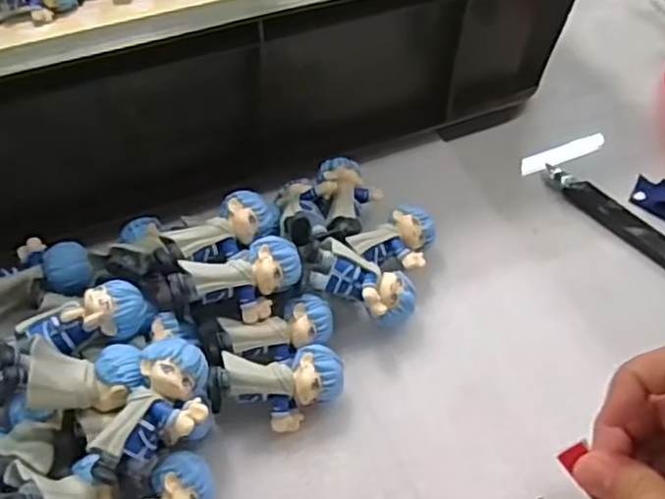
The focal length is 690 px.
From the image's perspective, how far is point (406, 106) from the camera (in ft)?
1.512

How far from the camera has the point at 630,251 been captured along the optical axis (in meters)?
0.395

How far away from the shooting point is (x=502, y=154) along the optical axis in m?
0.448

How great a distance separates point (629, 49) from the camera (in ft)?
1.666

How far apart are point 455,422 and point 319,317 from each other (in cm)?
8.2

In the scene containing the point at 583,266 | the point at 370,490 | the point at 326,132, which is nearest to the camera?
the point at 370,490

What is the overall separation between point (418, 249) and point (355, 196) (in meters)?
0.048

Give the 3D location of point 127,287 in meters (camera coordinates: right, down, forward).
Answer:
(-0.095, 0.017, 0.318)

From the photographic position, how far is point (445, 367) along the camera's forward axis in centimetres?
34.7

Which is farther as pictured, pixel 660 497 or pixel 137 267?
pixel 137 267

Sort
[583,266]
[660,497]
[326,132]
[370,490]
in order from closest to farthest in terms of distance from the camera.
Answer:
[660,497] < [370,490] < [583,266] < [326,132]

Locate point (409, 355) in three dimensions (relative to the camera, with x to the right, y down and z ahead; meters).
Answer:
(0.039, 0.054, 0.350)

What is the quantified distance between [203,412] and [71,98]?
216mm

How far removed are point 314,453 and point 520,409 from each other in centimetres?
10.2

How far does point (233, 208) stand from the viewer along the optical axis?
1.134ft

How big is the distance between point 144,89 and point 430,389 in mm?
246

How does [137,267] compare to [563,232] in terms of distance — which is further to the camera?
[563,232]

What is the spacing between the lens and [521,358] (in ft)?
1.151

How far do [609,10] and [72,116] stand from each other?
413 mm

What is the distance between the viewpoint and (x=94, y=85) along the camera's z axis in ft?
1.324

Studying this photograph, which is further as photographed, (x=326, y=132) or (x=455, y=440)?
(x=326, y=132)

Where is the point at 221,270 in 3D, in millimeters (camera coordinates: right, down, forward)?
(-51, 10, 317)

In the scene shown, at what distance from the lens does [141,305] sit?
319 millimetres
